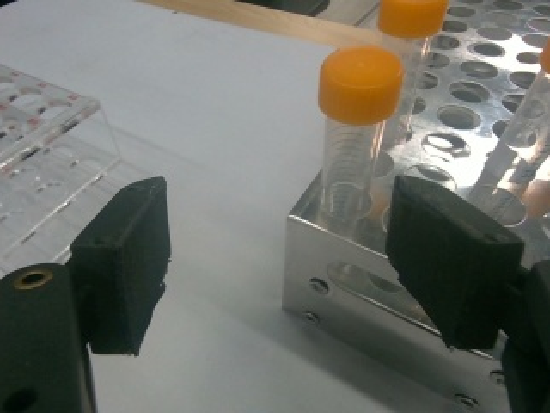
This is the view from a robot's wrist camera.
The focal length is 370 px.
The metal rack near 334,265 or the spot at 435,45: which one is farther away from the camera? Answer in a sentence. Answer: The spot at 435,45 lies farther out.
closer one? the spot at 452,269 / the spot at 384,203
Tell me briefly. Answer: The spot at 452,269, I think.
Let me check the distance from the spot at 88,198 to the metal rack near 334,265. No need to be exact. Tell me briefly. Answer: Just about 0.17 m.
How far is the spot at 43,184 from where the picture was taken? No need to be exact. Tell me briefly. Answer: Looks like 0.20 m.
